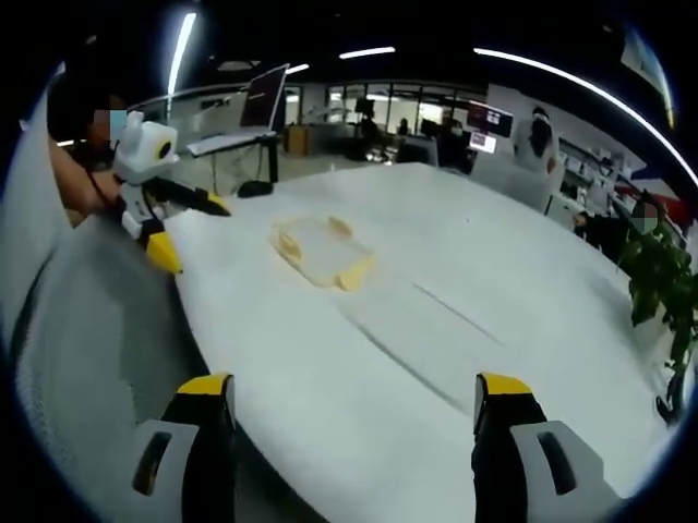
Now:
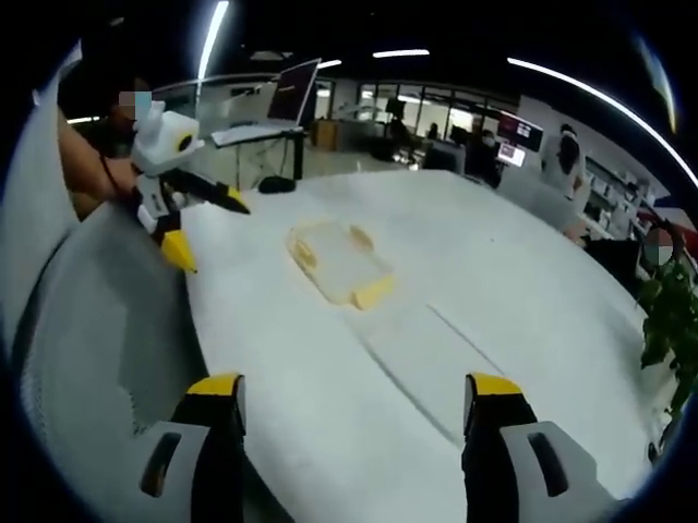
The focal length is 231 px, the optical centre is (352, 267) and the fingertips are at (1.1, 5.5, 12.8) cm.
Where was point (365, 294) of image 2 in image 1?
[349, 276]
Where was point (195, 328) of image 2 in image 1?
[188, 323]
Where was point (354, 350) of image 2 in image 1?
[343, 328]
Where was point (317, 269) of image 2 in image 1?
[302, 259]
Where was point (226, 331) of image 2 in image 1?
[218, 323]
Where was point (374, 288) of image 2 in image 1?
[356, 270]
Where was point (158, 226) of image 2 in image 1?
[143, 230]
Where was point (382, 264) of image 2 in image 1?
[362, 248]
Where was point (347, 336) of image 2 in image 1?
[335, 316]
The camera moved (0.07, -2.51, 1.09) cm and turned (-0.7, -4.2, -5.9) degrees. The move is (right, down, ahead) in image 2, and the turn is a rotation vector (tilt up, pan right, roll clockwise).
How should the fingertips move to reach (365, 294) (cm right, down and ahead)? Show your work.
Same point in image 1: (349, 276)
Lens distortion: small
With the camera's turn undone = (349, 276) rotated by (0.7, 4.2, 5.9) degrees = (365, 274)
Disparity in y = 274 - 294 = -20 px
Pixels from centre = 274 - 267 = 7 px
Depth = (focal length · move down - pixels from centre · move ahead) / disparity = (231 · (-2.51) - 7 · 1.09) / (-20) = (-579.81 - 7.63) / (-20) = -587.44 / (-20) = 29.4 cm
Right of the camera = (x - centre x) · depth / focal length = (365 - 352) · 29.4 / 231 = 1.7 cm
Down from the camera = (y - centre y) · depth / focal length = (294 - 267) · 29.4 / 231 = 3.4 cm
Offset = (right, down, depth) - fingertips = (1.7, 3.4, 29.4) - (1.1, 5.5, 12.8) = (0.6, -2.1, 16.6) cm
If I closed now, would that point be between the fingertips? no
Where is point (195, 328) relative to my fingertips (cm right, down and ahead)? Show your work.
Same point in image 1: (188, 323)
Lens distortion: too large to triangulate
Depth by eye ≈ 21.8 cm
Right of the camera ≈ -18.3 cm
Down from the camera ≈ 7.2 cm
Offset = (right, down, depth) - fingertips = (-18.3, 7.2, 21.8) - (1.1, 5.5, 12.8) = (-19.4, 1.7, 9.0) cm
If I closed now, would that point be between the fingertips? no
